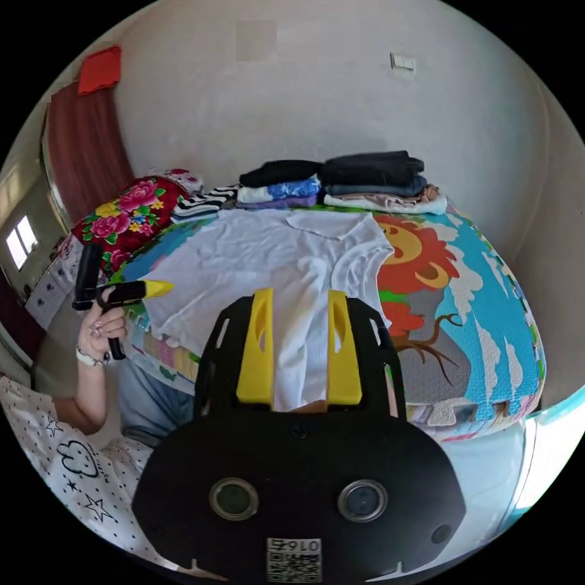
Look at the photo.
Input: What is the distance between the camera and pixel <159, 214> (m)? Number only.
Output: 0.850
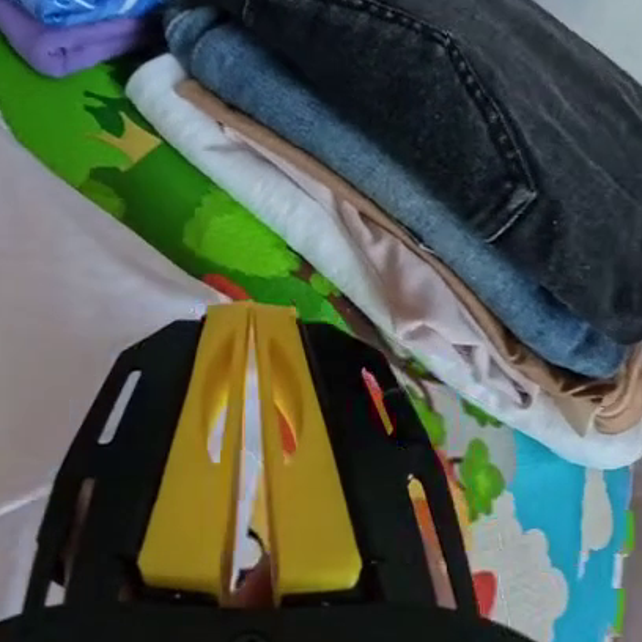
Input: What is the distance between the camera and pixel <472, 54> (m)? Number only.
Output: 0.210
